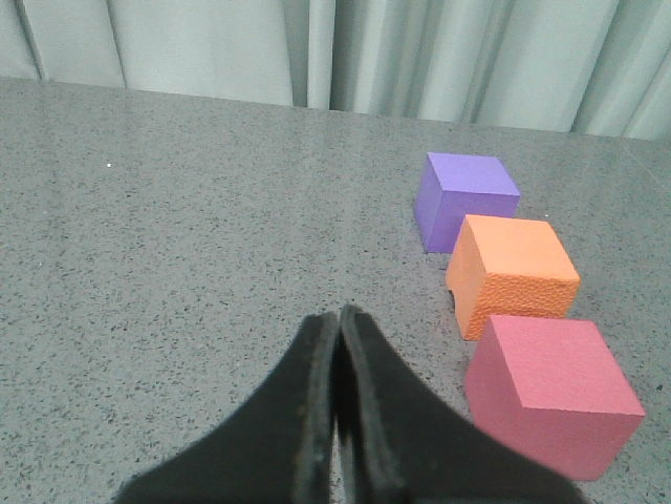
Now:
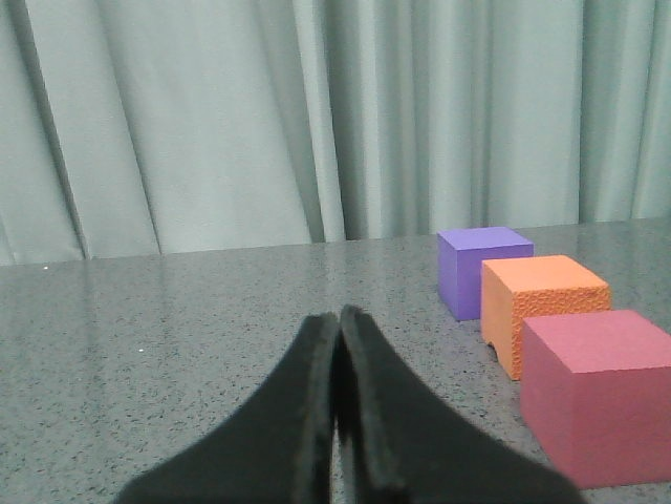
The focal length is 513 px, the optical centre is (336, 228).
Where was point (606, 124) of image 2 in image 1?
[636, 32]
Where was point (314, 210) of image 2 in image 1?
[300, 68]
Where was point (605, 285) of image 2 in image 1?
[576, 278]
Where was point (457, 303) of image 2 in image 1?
[429, 236]
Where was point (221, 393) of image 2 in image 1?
[186, 308]
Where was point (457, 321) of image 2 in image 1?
[425, 253]
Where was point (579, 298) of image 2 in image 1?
[548, 287]
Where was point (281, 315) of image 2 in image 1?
[252, 211]
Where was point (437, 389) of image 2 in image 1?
[392, 338]
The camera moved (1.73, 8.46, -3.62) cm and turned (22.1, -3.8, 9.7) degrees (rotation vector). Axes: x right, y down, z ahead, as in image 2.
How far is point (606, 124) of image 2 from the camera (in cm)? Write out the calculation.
Match in image 1: (636, 32)
Lens distortion: small
Corrected for the turn = (636, 32) rotated by (-22.1, 3.8, -9.7) degrees = (636, 187)
Disparity in y = 187 - 124 = 63 px
Pixels from centre = 187 - 228 = -41 px
Depth = (focal length · move down - pixels from centre · move ahead) / disparity = (513 · 8.46 - (-41) · (-3.62)) / 63 = (4339.98 - 148.42) / 63 = 4191.56 / 63 = 66.5 cm
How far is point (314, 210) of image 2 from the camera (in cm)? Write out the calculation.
Match in image 1: (300, 68)
Lens distortion: small
Corrected for the turn = (300, 68) rotated by (-22.1, 3.8, -9.7) degrees = (326, 275)
Disparity in y = 275 - 210 = 65 px
Pixels from centre = 275 - 228 = 47 px
Depth = (focal length · move down - pixels from centre · move ahead) / disparity = (513 · 8.46 - 47 · (-3.62)) / 65 = (4339.98 - (-170.14)) / 65 = 4510.12 / 65 = 69.4 cm
